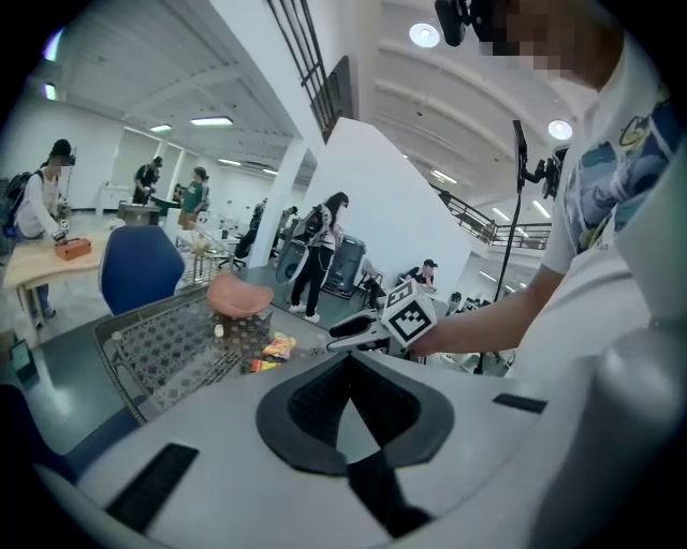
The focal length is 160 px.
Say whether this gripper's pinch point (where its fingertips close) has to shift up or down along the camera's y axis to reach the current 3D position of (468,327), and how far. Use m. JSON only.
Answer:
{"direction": "down", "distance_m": 0.041}

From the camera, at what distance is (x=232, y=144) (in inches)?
124.00

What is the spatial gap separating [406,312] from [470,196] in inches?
278.56

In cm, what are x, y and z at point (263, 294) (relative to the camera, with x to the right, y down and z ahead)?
(-33.2, 8.6, 61.3)

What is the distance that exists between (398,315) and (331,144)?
3.962 metres

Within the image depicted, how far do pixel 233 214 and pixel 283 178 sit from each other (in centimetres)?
367.9

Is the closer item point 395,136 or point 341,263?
point 341,263

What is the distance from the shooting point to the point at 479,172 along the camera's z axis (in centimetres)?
414.7

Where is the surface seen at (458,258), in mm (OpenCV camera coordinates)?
(2493, -312, 3171)

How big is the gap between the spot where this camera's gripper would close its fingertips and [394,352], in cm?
17.2

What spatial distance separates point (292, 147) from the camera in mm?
2268

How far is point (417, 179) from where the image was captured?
9.733 feet

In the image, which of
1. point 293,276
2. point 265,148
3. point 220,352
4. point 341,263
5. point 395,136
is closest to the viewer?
point 220,352

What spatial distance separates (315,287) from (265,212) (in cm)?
182.1

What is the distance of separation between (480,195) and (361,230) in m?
5.208

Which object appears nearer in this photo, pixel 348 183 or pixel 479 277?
pixel 348 183

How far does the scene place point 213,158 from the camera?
410.0 centimetres

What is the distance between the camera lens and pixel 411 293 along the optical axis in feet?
0.773

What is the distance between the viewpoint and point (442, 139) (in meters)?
3.860

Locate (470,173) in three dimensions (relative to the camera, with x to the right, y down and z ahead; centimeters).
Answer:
(439.2, -353.0, 435.9)

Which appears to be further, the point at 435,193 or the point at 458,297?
the point at 458,297

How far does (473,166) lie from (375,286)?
5.939 meters

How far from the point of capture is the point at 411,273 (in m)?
2.994

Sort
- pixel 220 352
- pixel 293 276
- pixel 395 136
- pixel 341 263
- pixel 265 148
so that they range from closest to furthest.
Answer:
pixel 220 352, pixel 293 276, pixel 341 263, pixel 265 148, pixel 395 136

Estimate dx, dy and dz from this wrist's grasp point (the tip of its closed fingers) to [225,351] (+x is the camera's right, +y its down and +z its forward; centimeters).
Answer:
(-35.8, 17.6, 27.6)

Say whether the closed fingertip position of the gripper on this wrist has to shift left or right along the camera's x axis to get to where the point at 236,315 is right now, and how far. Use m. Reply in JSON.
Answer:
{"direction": "left", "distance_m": 0.356}

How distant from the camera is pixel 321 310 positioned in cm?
222.8
